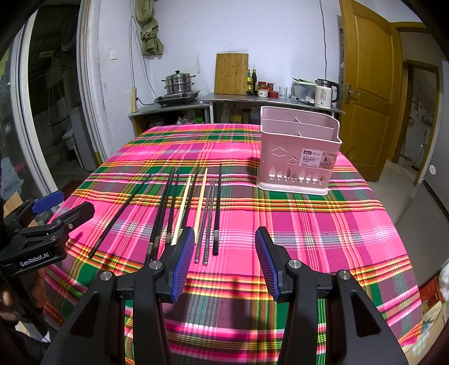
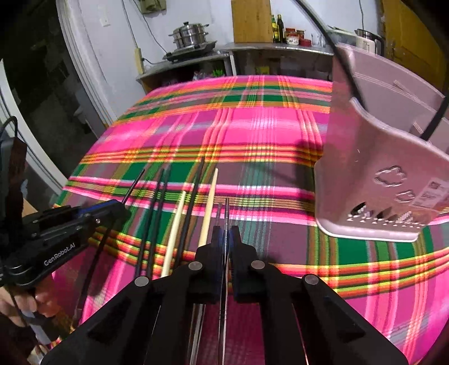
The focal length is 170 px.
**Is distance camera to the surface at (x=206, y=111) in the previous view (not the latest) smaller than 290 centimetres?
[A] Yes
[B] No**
[A]

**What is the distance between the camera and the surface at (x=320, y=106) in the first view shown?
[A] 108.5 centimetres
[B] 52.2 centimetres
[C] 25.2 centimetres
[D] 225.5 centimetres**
[A]

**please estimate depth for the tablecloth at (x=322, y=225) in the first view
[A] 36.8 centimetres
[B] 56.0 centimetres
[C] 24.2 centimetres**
[C]

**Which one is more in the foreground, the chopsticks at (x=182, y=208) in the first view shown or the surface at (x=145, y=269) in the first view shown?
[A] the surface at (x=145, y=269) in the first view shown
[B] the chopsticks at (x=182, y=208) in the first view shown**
[A]

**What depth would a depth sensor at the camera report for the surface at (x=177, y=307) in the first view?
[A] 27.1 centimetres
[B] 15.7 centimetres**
[B]

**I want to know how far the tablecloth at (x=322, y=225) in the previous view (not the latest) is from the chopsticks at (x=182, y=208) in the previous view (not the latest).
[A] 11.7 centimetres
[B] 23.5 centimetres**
[B]

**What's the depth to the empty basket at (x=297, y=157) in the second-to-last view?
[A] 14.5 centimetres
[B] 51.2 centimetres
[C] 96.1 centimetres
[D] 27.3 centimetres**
[D]

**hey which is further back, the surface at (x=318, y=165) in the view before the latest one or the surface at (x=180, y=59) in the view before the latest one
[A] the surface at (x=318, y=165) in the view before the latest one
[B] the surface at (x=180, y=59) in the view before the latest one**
[B]

